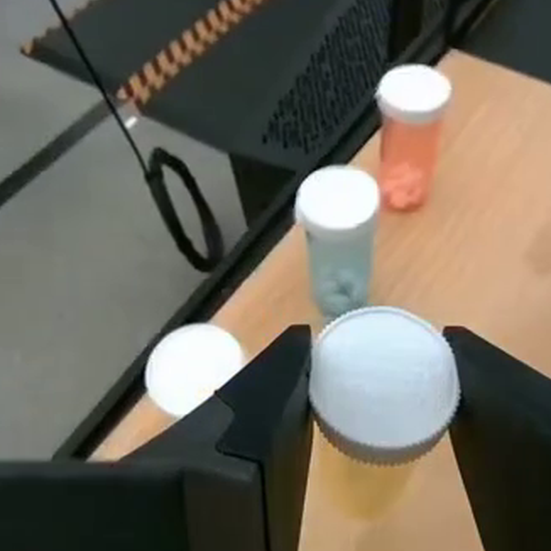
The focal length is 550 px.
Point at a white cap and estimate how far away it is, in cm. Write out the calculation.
Location: (384, 370)
Opposite edges: (384, 308), (384, 463)
Apparent size = 463 − 308 = 155 px
Actual size ≈ 2.7 cm
Distance from the camera = focal length × actual size ÷ apparent size = 550 × 2.7 ÷ 155 = 9.6 cm
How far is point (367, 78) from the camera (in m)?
0.80
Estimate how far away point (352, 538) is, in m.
0.18
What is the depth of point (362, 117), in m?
0.32
